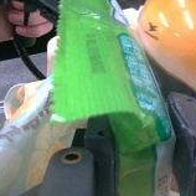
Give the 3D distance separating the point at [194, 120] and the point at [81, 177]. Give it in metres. Approx. 0.038 m
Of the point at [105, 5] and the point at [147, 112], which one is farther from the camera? The point at [105, 5]
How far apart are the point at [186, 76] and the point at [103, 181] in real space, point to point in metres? Approx. 0.064 m
